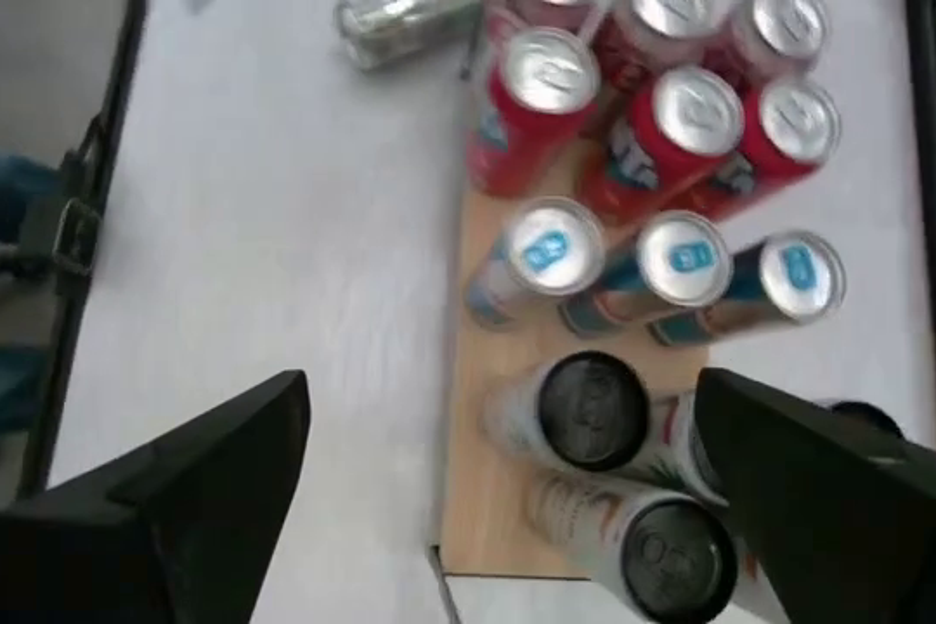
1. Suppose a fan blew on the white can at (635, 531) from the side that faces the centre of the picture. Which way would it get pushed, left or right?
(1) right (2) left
1
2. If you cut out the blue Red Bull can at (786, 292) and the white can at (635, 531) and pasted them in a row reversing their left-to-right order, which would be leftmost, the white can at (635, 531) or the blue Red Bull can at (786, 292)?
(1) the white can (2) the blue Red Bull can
2
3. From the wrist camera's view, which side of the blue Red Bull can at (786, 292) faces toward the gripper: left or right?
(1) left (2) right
1
